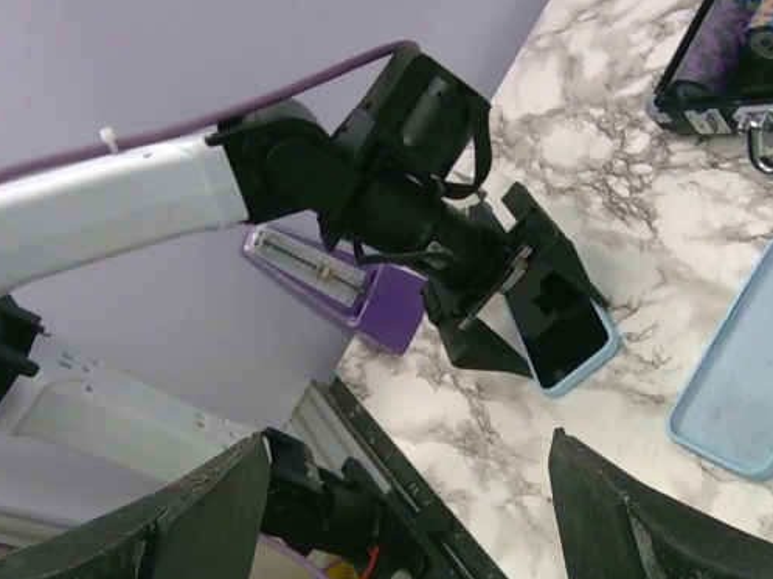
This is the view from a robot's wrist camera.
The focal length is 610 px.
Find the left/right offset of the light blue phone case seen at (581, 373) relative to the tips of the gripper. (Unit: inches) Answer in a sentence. Lining my fingers up with the light blue phone case seen at (581, 373) takes a sideways move of 4.8 in right.
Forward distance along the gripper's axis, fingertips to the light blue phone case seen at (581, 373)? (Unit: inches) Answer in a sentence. The approach-axis offset between the TCP and the light blue phone case seen at (581, 373) is 8.7 in.
